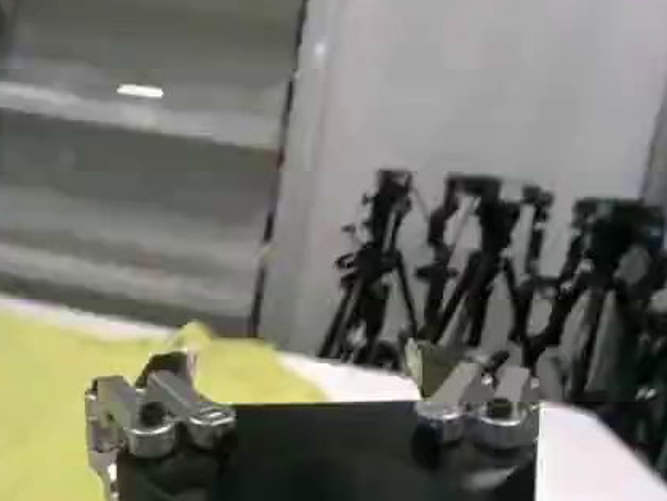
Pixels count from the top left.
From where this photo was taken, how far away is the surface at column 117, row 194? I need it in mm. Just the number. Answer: 1492
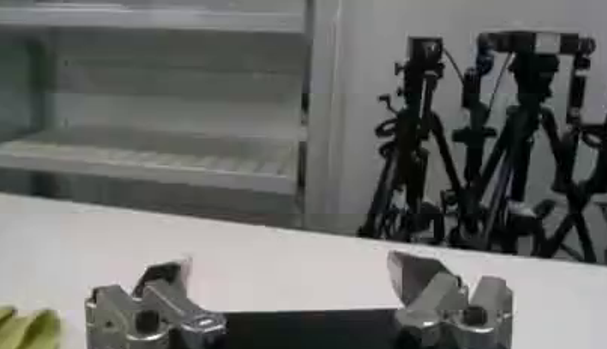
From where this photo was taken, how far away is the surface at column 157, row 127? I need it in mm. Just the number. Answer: 1562
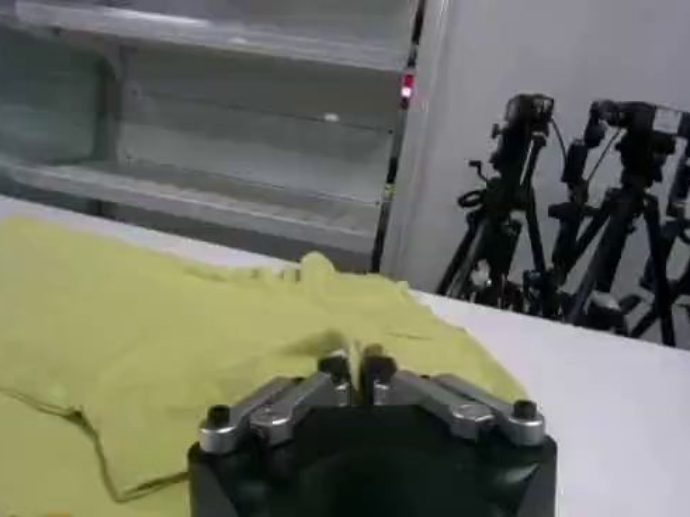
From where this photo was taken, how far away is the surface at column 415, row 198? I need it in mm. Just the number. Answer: 1428
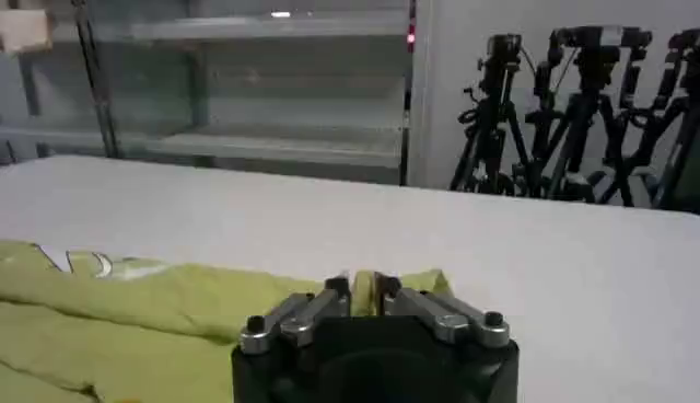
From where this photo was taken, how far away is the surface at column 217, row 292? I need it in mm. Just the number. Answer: 310
